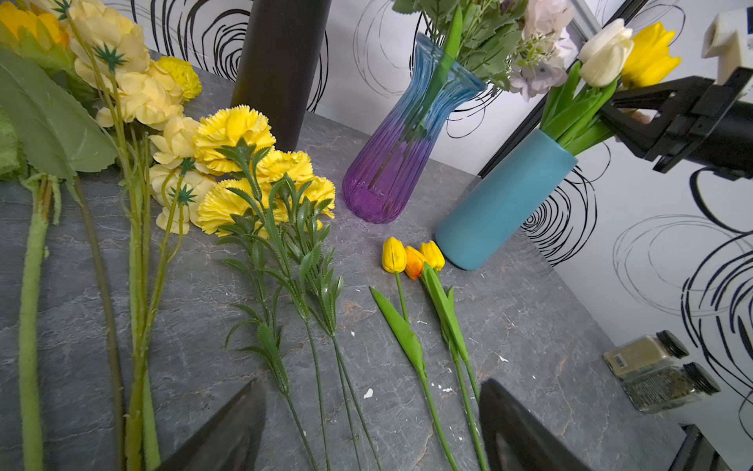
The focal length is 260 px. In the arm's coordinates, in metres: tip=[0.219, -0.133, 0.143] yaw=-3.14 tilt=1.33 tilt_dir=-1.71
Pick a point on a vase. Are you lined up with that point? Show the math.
Vase: pixel (382, 174)
Spot straight below the gripper: (269, 461)
Gap right in the picture ≈ 0.052 m
Gap up in the picture ≈ 0.292 m
Picture right, in the arm's axes = (cos(yaw), sin(yaw)) = (cos(-3.14), sin(-3.14)) = (-1.000, -0.002)
Picture up, in the arm's axes = (-sin(yaw), cos(yaw)) = (0.002, -1.000)
Move = gap right × picture right + gap up × picture up = 0.052 × (-1.000, -0.002) + 0.292 × (0.002, -1.000) = (-0.051, -0.292) m
Target = tip + move = (0.219, -0.133) + (-0.051, -0.292) = (0.168, -0.425) m
Distance to move = √((-0.051)² + (-0.292)²) = 0.296 m
Lined up (within 0.02 m)? 0.296 ≥ 0.02, so no
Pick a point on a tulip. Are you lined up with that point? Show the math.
Tulip: pixel (430, 251)
Spot straight below the gripper: (269, 461)
Gap right in the picture ≈ 0.160 m
Gap up in the picture ≈ 0.242 m
Picture right, in the arm's axes = (cos(yaw), sin(yaw)) = (cos(-3.14), sin(-3.14)) = (-1.000, -0.002)
Picture up, in the arm's axes = (-sin(yaw), cos(yaw)) = (0.002, -1.000)
Move = gap right × picture right + gap up × picture up = 0.160 × (-1.000, -0.002) + 0.242 × (0.002, -1.000) = (-0.160, -0.242) m
Target = tip + move = (0.219, -0.133) + (-0.160, -0.242) = (0.059, -0.375) m
Distance to move = √((-0.160)² + (-0.242)²) = 0.290 m
Lined up (within 0.02 m)? 0.290 ≥ 0.02, so no
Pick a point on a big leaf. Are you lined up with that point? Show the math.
Big leaf: pixel (66, 146)
Spot straight below the gripper: (269, 461)
Gap right in the picture ≈ -0.214 m
Gap up in the picture ≈ 0.159 m
Picture right, in the arm's axes = (cos(yaw), sin(yaw)) = (cos(-3.14), sin(-3.14)) = (-1.000, -0.002)
Picture up, in the arm's axes = (-sin(yaw), cos(yaw)) = (0.002, -1.000)
Move = gap right × picture right + gap up × picture up = -0.214 × (-1.000, -0.002) + 0.159 × (0.002, -1.000) = (0.214, -0.159) m
Target = tip + move = (0.219, -0.133) + (0.214, -0.159) = (0.433, -0.292) m
Distance to move = √(0.214² + (-0.159)²) = 0.267 m
Lined up (within 0.02 m)? 0.267 ≥ 0.02, so no
